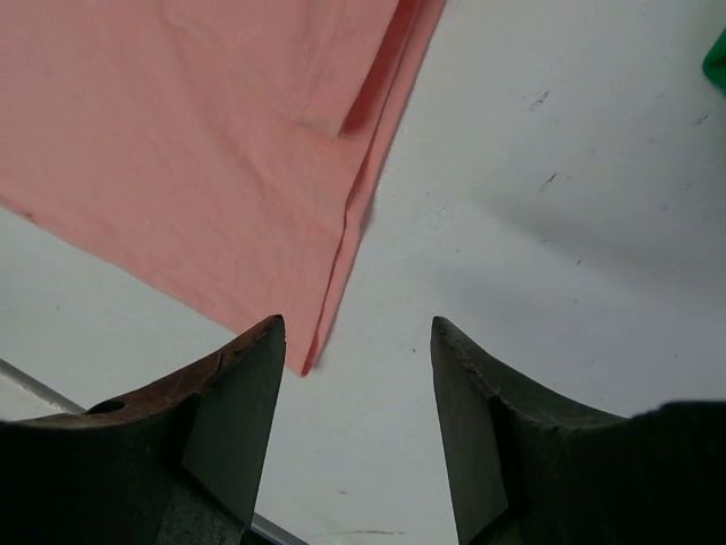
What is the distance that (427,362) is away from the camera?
27.1 cm

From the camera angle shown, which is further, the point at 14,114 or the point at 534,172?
the point at 14,114

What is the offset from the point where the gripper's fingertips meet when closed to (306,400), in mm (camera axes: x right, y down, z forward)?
(-41, 74, 168)

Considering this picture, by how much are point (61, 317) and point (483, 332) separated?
34.1 centimetres

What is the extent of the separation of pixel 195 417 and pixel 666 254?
8.33 inches

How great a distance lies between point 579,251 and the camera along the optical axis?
215 mm

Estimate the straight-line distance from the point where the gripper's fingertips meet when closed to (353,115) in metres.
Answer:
0.116

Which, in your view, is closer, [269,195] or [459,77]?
[459,77]

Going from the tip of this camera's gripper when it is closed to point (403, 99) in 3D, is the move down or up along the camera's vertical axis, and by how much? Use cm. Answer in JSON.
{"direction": "up", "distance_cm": 9.8}

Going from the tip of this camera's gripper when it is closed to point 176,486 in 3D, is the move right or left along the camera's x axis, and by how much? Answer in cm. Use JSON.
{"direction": "left", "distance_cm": 2.5}

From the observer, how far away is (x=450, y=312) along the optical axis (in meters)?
0.251

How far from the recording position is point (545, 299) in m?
0.230

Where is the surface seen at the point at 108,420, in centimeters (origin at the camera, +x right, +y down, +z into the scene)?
(-3.8, 2.2, 6.3)

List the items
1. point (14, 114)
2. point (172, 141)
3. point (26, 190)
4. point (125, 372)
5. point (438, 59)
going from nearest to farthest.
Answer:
1. point (438, 59)
2. point (172, 141)
3. point (14, 114)
4. point (26, 190)
5. point (125, 372)

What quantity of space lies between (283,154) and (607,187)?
0.161m

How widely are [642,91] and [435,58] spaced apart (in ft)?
0.284

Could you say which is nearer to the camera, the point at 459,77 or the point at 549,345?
the point at 459,77

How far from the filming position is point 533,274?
226 mm

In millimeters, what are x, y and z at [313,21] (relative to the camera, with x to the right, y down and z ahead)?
(-27, -113, 201)

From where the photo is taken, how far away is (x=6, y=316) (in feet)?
1.280

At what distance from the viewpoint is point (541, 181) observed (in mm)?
206

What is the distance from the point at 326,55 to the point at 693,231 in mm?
182

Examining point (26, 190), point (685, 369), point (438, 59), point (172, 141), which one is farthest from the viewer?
point (26, 190)

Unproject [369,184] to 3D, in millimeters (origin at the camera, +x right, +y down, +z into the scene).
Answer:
(-2, -44, 231)

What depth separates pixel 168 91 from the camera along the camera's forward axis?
24.4cm

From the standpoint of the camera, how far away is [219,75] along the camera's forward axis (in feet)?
0.758

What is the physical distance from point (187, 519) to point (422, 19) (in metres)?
0.197
